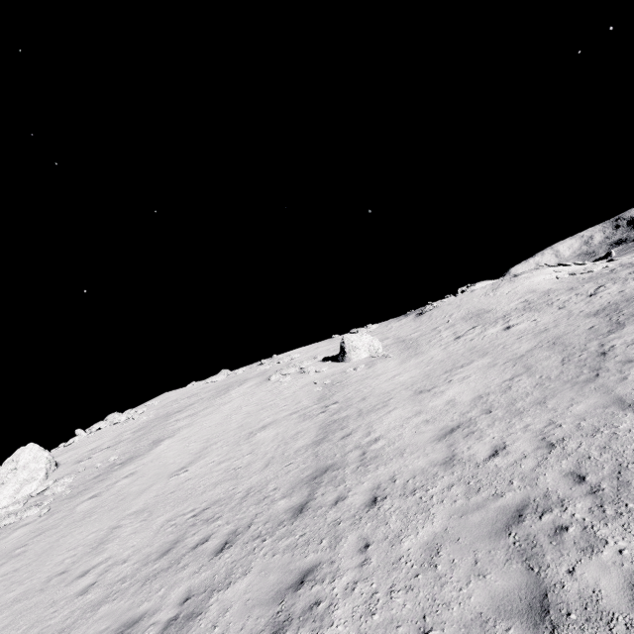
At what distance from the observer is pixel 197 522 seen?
32.9 ft

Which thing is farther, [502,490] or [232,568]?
[232,568]

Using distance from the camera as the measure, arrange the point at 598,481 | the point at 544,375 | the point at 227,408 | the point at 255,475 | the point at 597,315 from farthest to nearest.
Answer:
1. the point at 227,408
2. the point at 597,315
3. the point at 255,475
4. the point at 544,375
5. the point at 598,481

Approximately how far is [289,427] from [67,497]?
1226 cm

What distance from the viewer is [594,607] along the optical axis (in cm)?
366

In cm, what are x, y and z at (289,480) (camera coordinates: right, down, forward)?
(-89, 537, 1039)

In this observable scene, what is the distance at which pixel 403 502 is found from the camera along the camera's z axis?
7082 mm

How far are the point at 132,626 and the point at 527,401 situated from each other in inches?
442

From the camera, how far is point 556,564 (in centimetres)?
434

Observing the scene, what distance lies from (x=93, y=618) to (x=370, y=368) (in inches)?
661

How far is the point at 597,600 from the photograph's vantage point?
3717mm

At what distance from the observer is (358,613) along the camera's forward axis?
491 centimetres

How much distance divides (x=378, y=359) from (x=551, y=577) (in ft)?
61.6

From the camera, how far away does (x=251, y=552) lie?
296 inches

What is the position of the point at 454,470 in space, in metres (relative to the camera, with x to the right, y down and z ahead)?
(3.26, 3.64, 7.54)

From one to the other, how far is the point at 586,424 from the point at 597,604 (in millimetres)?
4535

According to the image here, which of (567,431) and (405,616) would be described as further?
(567,431)

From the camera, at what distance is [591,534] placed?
4.54m

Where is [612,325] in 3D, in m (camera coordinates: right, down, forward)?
(11.86, 0.34, 12.71)

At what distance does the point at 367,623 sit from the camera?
185 inches

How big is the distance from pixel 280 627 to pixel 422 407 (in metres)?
8.57

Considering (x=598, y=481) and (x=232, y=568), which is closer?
(x=598, y=481)

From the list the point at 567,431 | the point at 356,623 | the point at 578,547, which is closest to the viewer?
the point at 578,547
